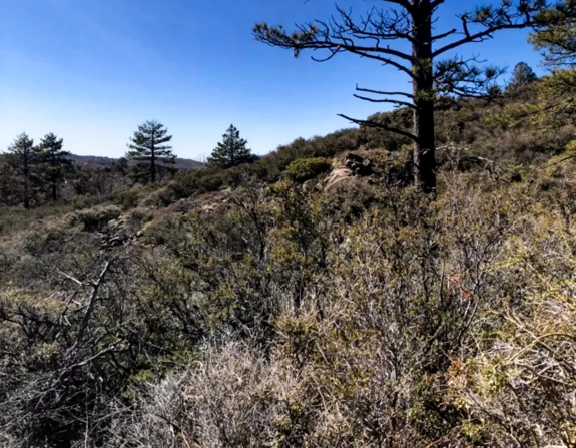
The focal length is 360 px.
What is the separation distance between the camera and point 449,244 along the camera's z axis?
132 inches

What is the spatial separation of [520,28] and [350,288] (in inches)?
197

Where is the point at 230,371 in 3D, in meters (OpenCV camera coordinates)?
(-0.43, 1.11, 2.70)

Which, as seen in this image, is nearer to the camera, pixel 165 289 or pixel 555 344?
pixel 555 344

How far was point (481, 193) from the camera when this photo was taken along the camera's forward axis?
391 centimetres

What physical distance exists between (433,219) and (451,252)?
1.39 feet

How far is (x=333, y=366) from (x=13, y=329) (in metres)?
4.92

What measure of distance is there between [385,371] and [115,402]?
9.90ft

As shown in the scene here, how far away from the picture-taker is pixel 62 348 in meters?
4.45

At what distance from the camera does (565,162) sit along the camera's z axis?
35.2 ft

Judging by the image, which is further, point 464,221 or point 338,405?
point 464,221

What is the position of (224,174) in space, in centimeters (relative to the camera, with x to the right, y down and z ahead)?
(-398, -312, 2256)

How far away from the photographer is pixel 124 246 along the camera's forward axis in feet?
52.1

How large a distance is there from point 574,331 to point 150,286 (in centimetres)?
531

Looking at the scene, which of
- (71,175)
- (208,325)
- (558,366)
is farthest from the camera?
(71,175)

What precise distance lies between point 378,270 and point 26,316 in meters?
4.59

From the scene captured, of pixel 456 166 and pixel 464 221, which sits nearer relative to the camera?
pixel 464 221

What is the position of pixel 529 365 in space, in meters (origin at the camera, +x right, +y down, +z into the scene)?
(0.87, 0.51, 1.29)

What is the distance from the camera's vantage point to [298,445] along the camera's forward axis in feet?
8.03

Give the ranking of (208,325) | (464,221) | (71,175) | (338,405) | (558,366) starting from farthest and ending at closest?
(71,175) → (208,325) → (464,221) → (338,405) → (558,366)

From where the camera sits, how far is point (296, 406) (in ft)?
7.68

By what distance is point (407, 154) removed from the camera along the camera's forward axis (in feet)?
16.0

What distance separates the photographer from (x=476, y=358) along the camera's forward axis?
1.74 m
